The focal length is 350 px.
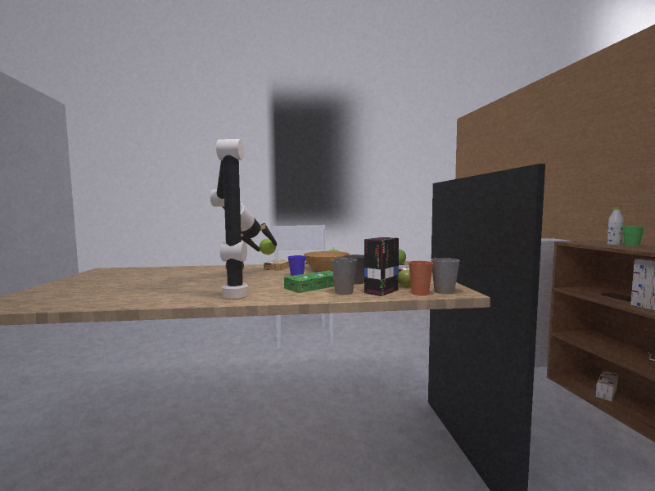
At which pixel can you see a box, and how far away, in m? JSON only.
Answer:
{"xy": [309, 281], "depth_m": 1.081}

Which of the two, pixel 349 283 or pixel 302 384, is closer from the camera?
pixel 349 283

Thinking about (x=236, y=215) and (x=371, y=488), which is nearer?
(x=236, y=215)

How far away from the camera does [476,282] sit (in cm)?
129.8

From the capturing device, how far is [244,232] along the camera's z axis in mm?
1249

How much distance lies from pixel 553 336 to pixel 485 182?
1.30m

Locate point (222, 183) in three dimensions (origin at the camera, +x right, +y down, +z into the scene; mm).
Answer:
(-316, -186, 1059)

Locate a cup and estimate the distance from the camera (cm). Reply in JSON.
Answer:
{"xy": [344, 275], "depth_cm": 102.0}

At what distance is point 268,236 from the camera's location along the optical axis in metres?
1.32

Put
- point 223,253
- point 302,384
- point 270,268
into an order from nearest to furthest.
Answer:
point 223,253, point 270,268, point 302,384

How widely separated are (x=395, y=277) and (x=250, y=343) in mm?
1833

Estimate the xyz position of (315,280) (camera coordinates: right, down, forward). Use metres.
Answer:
(-0.037, 0.108, 1.096)

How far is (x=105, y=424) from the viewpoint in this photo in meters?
1.63

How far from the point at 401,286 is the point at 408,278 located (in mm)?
39

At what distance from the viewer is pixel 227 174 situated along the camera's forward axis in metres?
0.97

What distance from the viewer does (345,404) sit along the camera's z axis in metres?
1.78

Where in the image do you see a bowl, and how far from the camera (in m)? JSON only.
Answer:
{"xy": [322, 261], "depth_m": 1.367}

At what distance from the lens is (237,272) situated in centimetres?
99.9

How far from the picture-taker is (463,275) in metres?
1.40

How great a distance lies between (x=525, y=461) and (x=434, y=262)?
0.66 m
